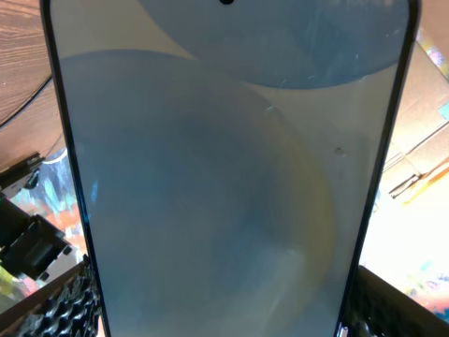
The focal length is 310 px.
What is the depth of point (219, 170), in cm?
7.6
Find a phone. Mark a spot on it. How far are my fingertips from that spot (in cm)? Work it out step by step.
Where the fingertips would meet: at (222, 276), depth ≈ 9.5 cm
Phone: at (229, 95), depth ≈ 6.9 cm
Ahead = object depth - fingertip depth = 6.9 - 9.5 = -2.6 cm
Right of the fingertips ≈ 0.2 cm
Down from the fingertips ≈ -5.1 cm
Straight-line distance = sqrt(ahead^2 + right^2 + down^2) = sqrt((-2.6)^2 + 0.2^2 + (-5.1)^2) = 5.7 cm
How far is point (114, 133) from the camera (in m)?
0.073
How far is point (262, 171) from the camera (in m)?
0.075
